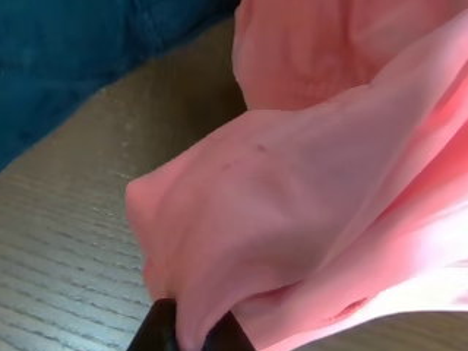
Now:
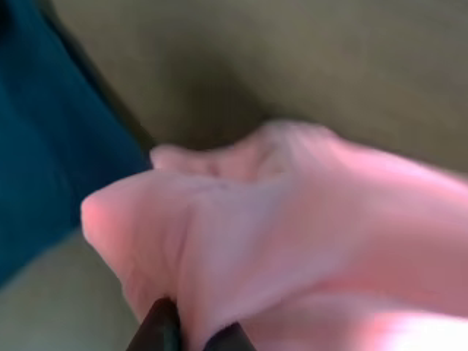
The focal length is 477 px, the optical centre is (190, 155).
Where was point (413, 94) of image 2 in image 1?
out of view
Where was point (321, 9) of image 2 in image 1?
out of view
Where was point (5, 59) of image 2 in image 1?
out of view
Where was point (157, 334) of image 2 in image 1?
on the gripper
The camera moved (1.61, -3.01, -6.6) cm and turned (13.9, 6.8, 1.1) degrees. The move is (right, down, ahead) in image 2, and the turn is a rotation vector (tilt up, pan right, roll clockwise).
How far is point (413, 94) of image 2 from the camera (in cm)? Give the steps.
Same point in image 1: out of view, so can't triangulate
Depth by eye ~ 35.8 cm
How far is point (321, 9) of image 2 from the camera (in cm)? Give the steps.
Same point in image 1: out of view, so can't triangulate
Depth by eye ~ 37.1 cm
